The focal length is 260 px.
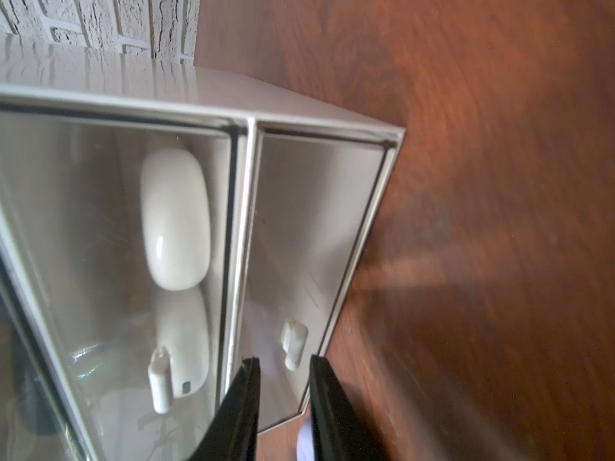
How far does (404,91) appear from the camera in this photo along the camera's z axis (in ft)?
0.261

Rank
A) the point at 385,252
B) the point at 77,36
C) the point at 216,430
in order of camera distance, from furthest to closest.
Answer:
the point at 77,36, the point at 385,252, the point at 216,430

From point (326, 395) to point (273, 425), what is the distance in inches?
3.63

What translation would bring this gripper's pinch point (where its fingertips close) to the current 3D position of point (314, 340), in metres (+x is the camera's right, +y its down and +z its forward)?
(0.010, -0.003, 0.023)

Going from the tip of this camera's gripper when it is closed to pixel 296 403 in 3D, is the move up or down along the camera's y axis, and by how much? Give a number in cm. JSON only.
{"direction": "down", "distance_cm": 3.9}

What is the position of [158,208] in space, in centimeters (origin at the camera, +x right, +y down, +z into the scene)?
(-4.5, -0.6, 7.4)

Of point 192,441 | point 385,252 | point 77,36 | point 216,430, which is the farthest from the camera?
point 77,36

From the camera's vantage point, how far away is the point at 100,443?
8.7 centimetres

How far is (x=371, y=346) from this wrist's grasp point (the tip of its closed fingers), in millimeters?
32

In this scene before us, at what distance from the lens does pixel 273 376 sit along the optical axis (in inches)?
4.66

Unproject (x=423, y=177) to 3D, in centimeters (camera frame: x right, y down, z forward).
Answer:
(3.3, -1.4, 7.6)

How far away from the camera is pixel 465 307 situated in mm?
70

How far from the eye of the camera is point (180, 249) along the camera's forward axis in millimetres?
78

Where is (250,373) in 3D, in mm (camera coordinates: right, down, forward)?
(-19, 44, 86)

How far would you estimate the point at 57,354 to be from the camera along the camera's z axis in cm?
6.2

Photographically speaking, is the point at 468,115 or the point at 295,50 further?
the point at 295,50

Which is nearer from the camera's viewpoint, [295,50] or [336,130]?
[336,130]

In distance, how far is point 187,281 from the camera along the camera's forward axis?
84 millimetres

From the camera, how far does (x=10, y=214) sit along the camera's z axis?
45 mm

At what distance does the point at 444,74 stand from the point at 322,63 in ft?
0.199

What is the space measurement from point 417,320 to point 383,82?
2.80 inches

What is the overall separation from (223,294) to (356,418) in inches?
2.02

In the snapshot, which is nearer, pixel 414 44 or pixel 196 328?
pixel 414 44

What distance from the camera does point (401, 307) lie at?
3.43 inches

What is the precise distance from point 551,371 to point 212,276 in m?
0.092

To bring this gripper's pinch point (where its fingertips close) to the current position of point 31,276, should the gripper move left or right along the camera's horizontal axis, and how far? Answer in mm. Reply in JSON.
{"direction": "left", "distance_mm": 53}

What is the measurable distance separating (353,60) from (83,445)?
0.157 metres
